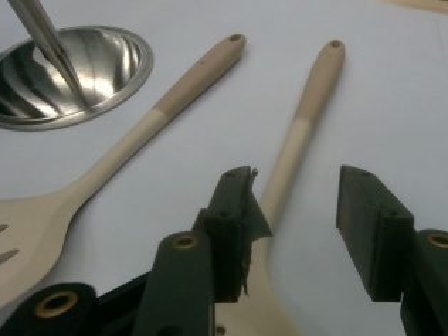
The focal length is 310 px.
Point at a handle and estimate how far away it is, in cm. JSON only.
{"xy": [219, 60], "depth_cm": 25.8}
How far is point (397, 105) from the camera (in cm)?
24.7
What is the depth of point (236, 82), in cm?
26.3
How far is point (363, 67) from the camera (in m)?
0.275
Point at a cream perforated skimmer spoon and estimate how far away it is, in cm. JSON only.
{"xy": [16, 227], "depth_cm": 16.5}
